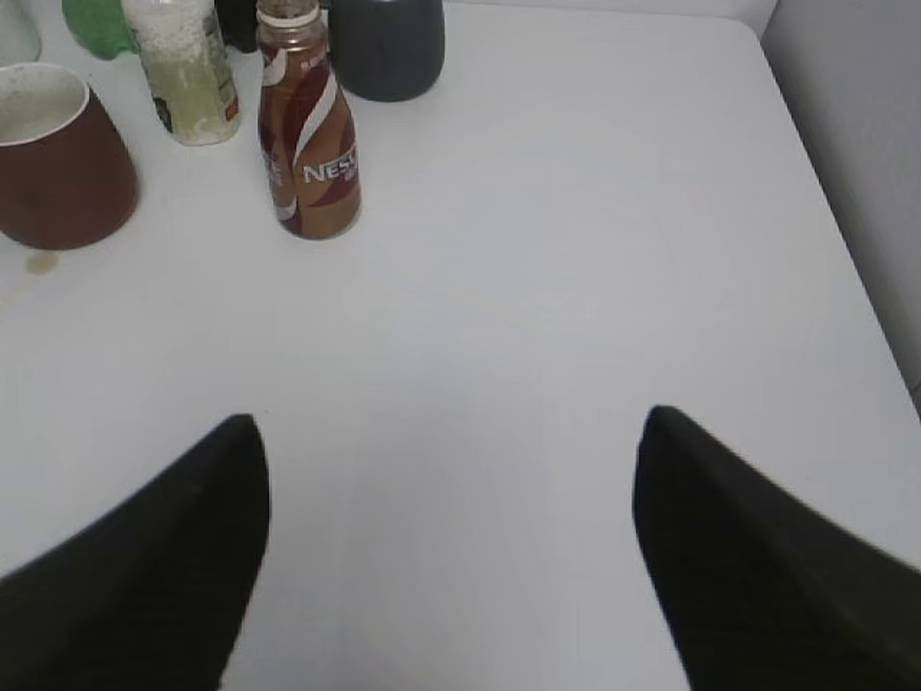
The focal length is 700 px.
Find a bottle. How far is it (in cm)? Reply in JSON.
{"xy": [305, 115], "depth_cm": 38.7}
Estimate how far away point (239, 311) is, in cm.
42.2
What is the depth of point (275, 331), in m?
0.414
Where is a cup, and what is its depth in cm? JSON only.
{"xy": [68, 179], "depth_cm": 40.4}
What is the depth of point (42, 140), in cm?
38.1
